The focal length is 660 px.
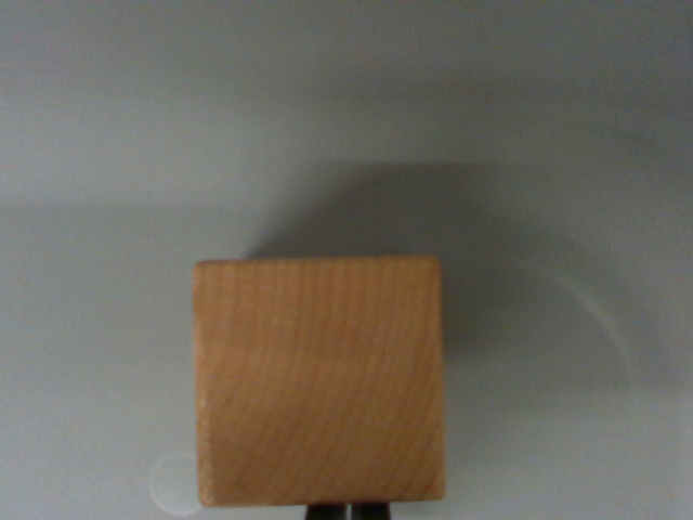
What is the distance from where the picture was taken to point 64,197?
6.29 inches

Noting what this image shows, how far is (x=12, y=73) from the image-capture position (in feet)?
0.518

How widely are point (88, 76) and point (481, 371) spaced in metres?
0.117

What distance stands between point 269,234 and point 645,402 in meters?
0.100

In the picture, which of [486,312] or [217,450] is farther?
[486,312]

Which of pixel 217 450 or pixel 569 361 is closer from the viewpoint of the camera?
pixel 217 450

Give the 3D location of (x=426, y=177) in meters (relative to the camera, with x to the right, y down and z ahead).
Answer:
(0.018, -0.022, 0.159)

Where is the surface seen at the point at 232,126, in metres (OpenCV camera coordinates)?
(-0.028, -0.034, 0.158)

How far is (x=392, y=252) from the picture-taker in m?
0.160

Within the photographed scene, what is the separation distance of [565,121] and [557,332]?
1.98 inches

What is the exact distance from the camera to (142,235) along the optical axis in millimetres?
160

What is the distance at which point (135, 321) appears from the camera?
161mm

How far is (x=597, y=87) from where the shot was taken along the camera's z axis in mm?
158

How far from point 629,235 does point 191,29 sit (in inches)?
4.53

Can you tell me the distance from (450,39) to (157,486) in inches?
5.08

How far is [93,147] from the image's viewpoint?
0.521 feet

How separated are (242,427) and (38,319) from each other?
73 mm

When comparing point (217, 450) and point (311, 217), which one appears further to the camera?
point (311, 217)

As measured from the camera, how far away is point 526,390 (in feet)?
0.532

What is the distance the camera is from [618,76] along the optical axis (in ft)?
0.517

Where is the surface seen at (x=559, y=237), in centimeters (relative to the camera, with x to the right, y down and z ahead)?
(5.0, -0.7, 16.0)
